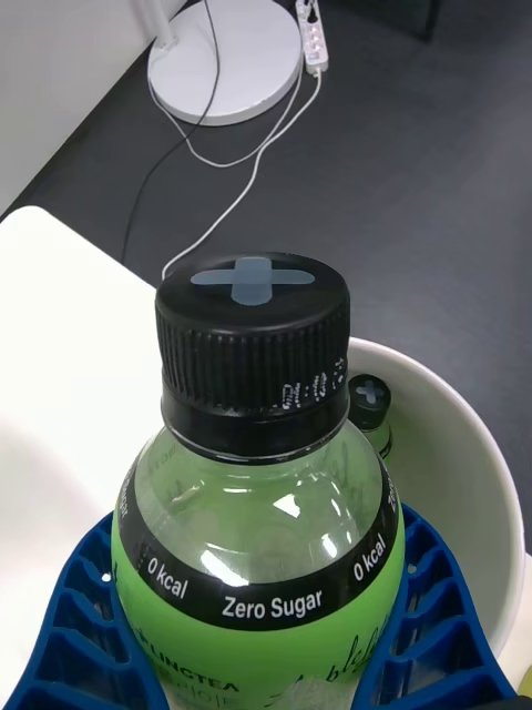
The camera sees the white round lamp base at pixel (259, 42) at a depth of 1554 mm.
